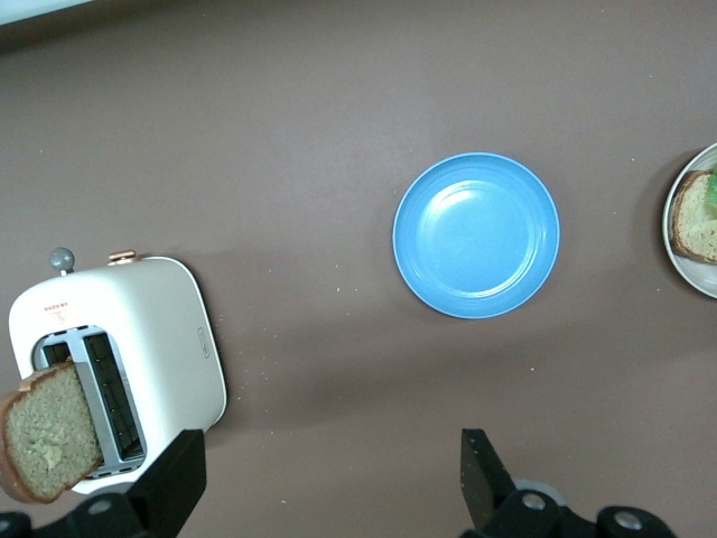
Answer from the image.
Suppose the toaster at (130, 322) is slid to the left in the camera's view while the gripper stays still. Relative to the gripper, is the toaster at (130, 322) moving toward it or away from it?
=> away from it
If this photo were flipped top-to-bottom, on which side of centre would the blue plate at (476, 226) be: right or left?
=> right
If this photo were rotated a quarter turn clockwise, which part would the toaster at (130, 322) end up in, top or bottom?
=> top
